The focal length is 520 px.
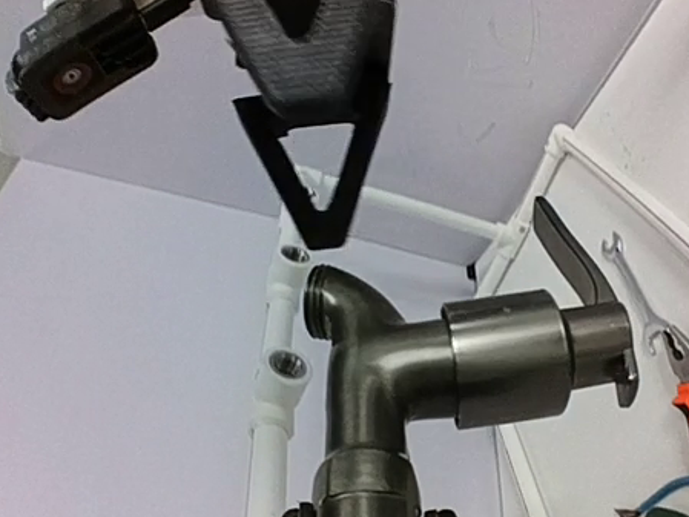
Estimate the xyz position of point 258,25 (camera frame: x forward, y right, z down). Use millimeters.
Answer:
(102, -18, -49)

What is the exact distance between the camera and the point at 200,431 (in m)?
0.682

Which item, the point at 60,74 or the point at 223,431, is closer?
the point at 60,74

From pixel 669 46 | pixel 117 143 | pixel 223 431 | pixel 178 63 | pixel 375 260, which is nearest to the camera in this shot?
pixel 669 46

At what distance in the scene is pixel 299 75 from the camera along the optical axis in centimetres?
10.1

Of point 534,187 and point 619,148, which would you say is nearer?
point 619,148

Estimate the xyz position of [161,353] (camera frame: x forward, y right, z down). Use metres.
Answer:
(0.742, -0.274, 0.140)

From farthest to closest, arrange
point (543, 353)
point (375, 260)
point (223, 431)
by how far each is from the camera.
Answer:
point (375, 260) → point (223, 431) → point (543, 353)

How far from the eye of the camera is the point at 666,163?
0.525 meters

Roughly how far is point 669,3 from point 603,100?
0.588 feet

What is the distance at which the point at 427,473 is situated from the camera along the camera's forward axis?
73.4 cm

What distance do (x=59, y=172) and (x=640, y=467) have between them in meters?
1.047

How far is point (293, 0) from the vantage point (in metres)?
0.101

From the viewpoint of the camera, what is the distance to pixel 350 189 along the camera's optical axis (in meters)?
0.200

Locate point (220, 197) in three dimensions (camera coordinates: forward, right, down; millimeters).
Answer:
(948, -230, -113)

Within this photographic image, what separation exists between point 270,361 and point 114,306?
50.5 centimetres

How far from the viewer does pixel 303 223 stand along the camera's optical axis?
205mm

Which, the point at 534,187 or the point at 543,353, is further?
the point at 534,187

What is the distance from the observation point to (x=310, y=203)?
0.680ft

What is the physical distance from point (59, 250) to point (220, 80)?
391mm

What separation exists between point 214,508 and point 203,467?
2.34 inches

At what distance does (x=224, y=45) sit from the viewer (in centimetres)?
72.3

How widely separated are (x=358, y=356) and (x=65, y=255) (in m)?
0.833
